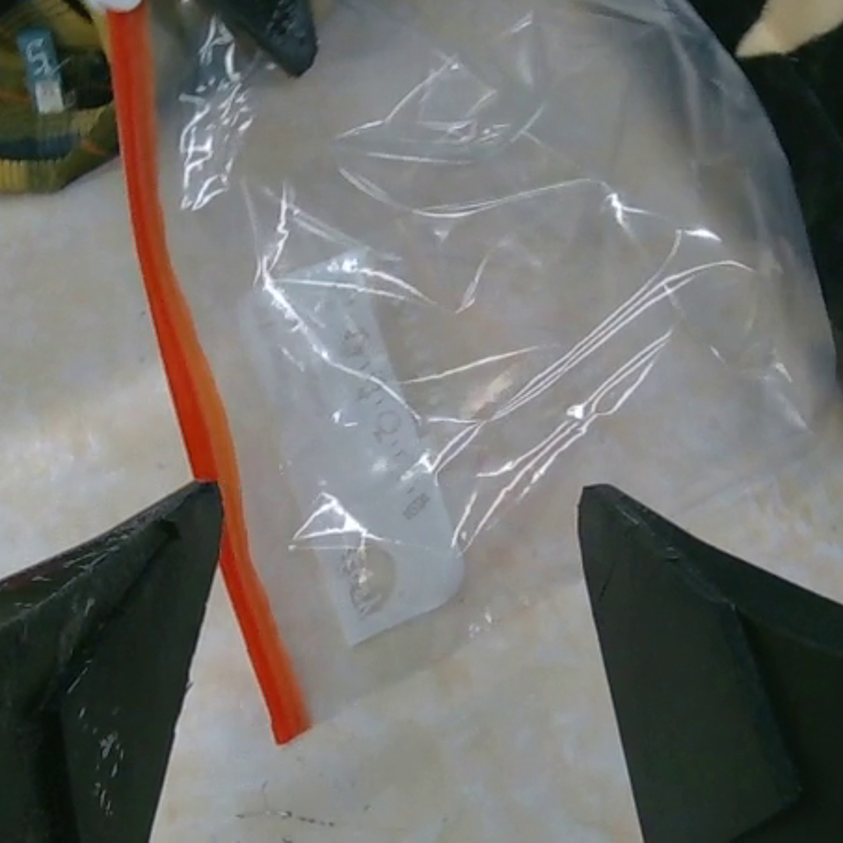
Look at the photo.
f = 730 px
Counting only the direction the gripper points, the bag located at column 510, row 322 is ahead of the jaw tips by 0.162 metres.
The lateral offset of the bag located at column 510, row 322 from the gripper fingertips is 0.046 metres right.
